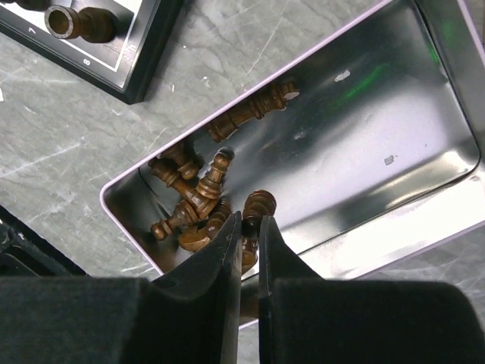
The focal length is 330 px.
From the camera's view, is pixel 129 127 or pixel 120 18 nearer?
pixel 120 18

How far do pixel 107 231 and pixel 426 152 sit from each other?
0.735ft

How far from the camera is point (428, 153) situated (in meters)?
0.190

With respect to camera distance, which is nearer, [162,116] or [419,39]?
[419,39]

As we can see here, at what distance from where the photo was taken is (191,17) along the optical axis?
0.183 meters

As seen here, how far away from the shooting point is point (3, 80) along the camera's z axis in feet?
0.703

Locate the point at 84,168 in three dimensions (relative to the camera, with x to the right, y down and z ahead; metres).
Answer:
(-0.107, -0.010, 0.230)

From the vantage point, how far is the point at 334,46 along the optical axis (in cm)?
17.6

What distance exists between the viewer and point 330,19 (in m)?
0.172

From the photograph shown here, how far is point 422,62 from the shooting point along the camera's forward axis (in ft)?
0.562

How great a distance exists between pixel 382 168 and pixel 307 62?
7.9 centimetres

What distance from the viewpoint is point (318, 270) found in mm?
221

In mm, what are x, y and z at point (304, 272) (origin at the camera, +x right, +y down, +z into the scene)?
(15, 22, 80)

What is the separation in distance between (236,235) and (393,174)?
0.130 m

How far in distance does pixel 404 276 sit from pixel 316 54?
0.165m

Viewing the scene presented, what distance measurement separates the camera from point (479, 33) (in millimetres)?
163

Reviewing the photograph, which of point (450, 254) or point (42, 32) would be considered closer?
point (42, 32)
